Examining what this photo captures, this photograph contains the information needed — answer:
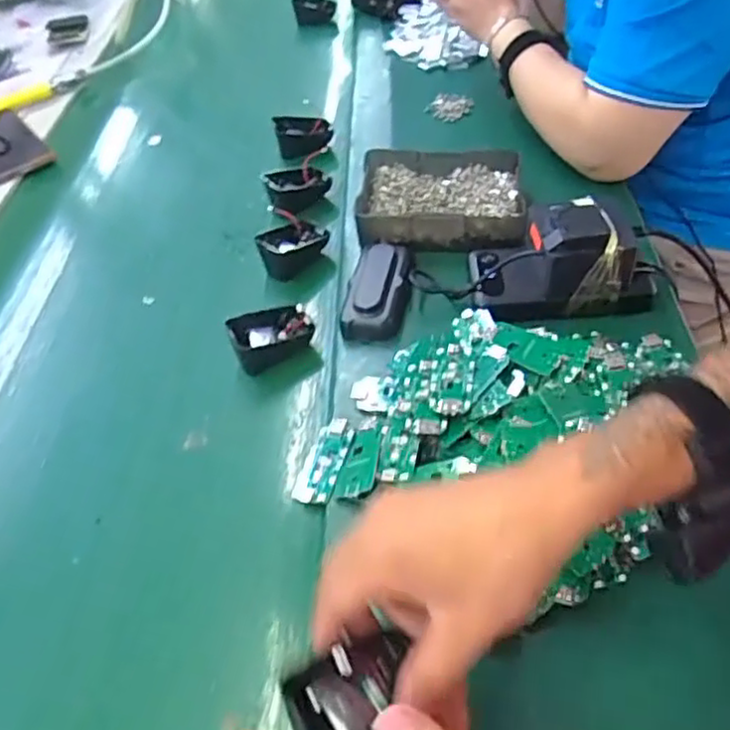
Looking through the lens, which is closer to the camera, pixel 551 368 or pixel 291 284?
pixel 551 368

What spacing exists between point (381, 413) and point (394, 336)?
0.095m

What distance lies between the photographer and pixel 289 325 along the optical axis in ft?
1.919

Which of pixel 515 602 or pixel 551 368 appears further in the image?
pixel 551 368

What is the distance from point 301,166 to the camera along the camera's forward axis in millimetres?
744

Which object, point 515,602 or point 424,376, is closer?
point 515,602

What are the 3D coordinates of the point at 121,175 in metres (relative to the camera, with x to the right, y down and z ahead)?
(-0.281, -0.225, 0.810)

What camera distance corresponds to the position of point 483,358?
1.684ft

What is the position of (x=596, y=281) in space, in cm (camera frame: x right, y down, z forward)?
(19.0, -6.9, 53.9)

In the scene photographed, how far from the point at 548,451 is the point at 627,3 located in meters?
0.466

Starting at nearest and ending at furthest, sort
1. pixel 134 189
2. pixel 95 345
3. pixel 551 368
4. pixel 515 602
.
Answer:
pixel 515 602 < pixel 551 368 < pixel 95 345 < pixel 134 189

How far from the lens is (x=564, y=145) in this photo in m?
0.696

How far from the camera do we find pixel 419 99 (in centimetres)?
84.0

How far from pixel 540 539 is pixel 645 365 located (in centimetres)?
26.9

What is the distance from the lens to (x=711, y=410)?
32.4cm

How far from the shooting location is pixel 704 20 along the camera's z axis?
54.8 centimetres

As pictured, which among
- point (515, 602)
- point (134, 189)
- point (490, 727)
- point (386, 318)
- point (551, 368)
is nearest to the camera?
point (515, 602)

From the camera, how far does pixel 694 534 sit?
1.117 ft

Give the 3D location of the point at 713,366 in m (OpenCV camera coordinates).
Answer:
(0.182, 0.001, 0.342)

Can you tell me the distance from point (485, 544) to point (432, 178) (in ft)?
1.533

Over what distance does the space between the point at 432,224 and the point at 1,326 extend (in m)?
0.418

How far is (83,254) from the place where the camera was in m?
0.712

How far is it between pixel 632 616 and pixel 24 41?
1.205 m
